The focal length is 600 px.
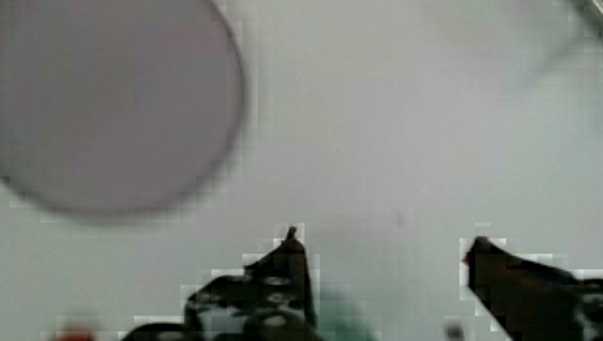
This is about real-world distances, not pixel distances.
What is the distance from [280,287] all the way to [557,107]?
0.477 m

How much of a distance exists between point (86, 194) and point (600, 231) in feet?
1.464

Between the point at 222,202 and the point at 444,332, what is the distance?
22.5 centimetres

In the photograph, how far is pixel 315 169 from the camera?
52.8cm

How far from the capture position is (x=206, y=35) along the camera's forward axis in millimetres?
505

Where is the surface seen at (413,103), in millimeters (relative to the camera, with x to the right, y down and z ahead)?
(100, -59, 535)

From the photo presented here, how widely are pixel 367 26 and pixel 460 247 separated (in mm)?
212

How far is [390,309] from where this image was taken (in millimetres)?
530

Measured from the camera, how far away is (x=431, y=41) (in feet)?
1.758

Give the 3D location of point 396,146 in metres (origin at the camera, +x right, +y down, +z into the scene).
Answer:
(0.084, -0.022, 0.533)

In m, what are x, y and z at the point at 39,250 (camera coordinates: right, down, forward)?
(-0.224, 0.069, 0.507)

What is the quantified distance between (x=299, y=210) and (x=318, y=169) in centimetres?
4.0

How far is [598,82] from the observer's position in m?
0.541

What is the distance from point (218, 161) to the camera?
51.4 centimetres

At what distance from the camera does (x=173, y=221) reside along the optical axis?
1.688ft

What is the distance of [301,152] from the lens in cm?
52.7

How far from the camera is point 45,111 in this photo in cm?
48.6

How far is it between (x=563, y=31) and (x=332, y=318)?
32.5 cm
